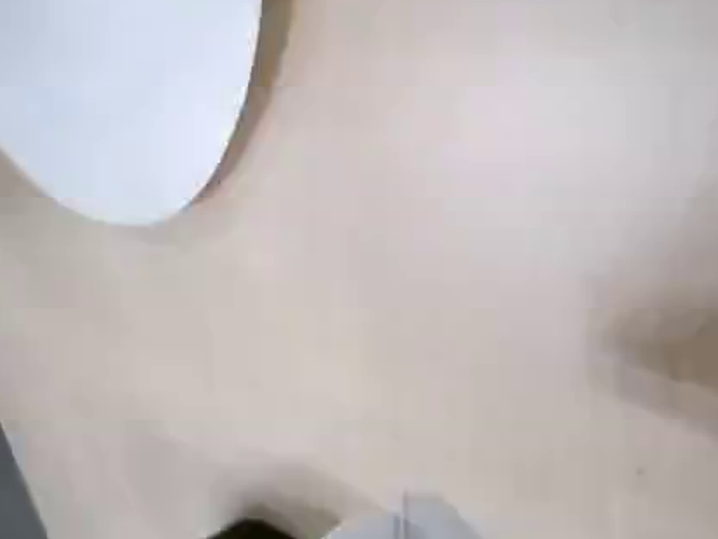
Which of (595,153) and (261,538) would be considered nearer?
(595,153)

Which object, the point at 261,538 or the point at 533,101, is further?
the point at 261,538

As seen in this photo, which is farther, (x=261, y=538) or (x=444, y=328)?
(x=261, y=538)

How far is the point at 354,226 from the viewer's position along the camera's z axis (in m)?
0.140

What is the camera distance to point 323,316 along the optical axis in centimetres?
15.4

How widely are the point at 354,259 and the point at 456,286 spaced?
2.5cm

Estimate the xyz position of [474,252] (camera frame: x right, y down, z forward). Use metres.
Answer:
(0.023, -0.003, 0.128)

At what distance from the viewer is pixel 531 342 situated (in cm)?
12.9

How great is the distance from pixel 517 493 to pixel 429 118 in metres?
0.087

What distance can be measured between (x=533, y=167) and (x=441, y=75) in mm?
24

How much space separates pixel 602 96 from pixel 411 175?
36mm

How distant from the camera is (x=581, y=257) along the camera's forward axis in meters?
0.118

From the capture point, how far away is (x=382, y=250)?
0.138 metres

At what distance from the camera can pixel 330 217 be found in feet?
0.465

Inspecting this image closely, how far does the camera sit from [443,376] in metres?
0.143

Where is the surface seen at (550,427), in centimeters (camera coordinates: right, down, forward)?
(4.0, 3.3, 13.5)

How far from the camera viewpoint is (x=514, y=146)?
0.382ft
